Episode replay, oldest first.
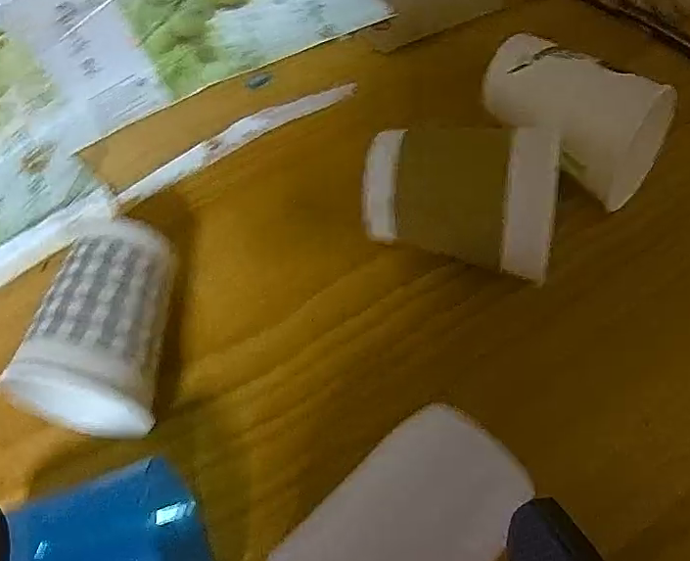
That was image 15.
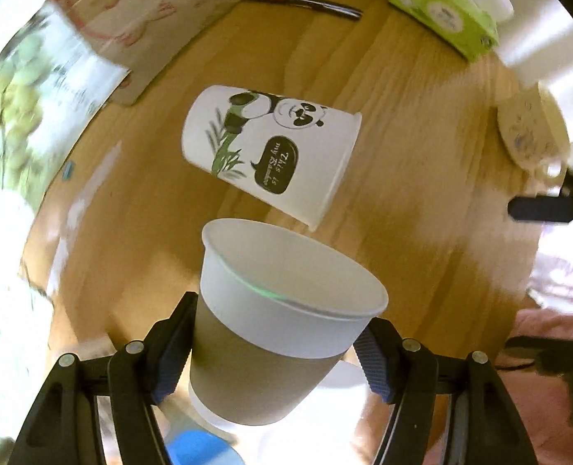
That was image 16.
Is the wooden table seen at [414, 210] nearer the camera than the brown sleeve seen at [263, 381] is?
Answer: No
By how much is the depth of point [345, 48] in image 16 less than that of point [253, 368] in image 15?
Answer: 4.5 inches
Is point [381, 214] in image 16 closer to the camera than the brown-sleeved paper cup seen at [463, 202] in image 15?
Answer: Yes
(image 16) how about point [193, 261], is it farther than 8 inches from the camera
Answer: No
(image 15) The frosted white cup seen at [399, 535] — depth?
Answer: Around 7.5 inches
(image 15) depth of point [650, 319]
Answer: Around 10.6 inches
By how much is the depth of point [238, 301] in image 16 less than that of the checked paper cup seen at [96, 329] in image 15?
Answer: 6.3 inches
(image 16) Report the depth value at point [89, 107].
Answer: Around 5.4 inches
